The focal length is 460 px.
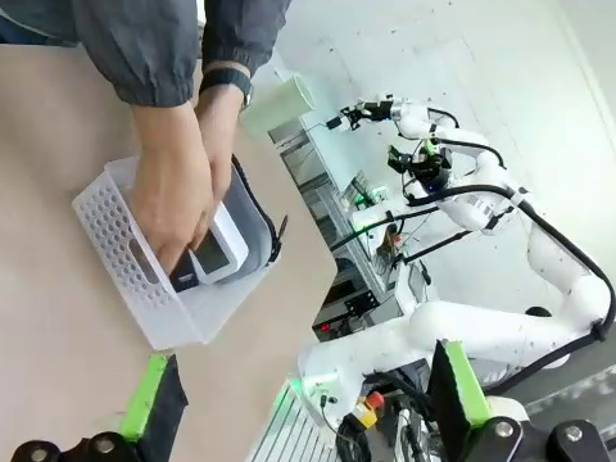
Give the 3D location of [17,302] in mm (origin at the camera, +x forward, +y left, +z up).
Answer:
(354, 258, -64)

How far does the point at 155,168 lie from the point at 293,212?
668 mm

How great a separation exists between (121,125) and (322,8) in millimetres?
2731

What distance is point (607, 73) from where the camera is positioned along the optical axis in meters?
2.33

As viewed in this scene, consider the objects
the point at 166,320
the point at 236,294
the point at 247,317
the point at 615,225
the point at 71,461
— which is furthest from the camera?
the point at 615,225

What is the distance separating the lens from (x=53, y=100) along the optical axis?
0.50 m

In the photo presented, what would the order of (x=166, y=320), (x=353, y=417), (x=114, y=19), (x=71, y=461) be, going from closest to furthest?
1. (x=71, y=461)
2. (x=114, y=19)
3. (x=166, y=320)
4. (x=353, y=417)

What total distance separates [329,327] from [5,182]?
75.60 inches

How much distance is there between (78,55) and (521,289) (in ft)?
10.34

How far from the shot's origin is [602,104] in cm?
256.1

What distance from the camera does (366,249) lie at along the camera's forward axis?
1.97 metres

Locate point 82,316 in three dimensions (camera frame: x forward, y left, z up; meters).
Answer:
(0.419, 0.224, -0.085)

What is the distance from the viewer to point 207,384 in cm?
54.4

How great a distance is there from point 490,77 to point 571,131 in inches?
25.71

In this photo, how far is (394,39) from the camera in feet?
9.43

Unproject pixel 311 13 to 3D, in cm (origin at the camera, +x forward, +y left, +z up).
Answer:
(296.3, -3.7, 150.0)

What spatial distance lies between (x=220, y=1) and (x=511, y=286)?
118.83 inches

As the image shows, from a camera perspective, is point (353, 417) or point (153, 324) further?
point (353, 417)

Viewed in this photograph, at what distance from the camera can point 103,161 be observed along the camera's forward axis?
1.782 ft

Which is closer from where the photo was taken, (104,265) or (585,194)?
(104,265)

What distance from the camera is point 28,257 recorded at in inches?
15.18

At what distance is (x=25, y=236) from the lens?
0.39m
